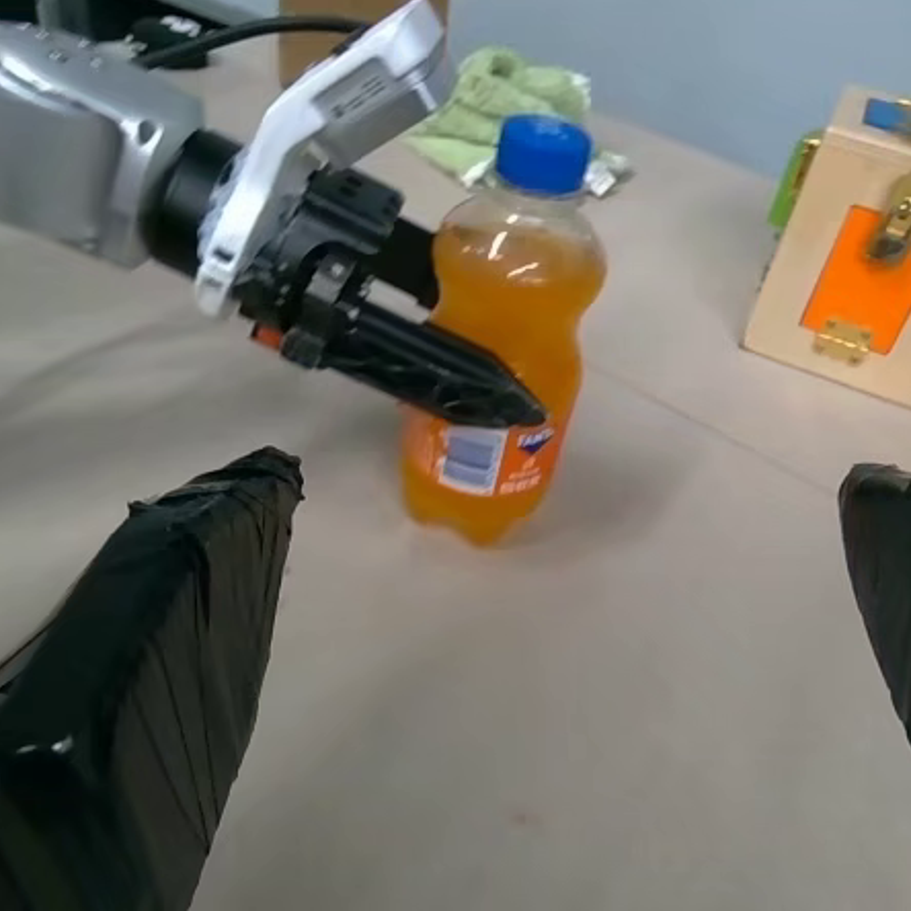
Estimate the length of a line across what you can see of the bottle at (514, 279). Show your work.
Actual size ≈ 14.3 cm
Edge pixels: (464, 535), (547, 117)
Apparent size = √((547 - 464)² + (535 - 117)²) = 426 px
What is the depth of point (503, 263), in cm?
23.7
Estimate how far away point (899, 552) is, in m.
0.09
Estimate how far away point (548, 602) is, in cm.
27.0
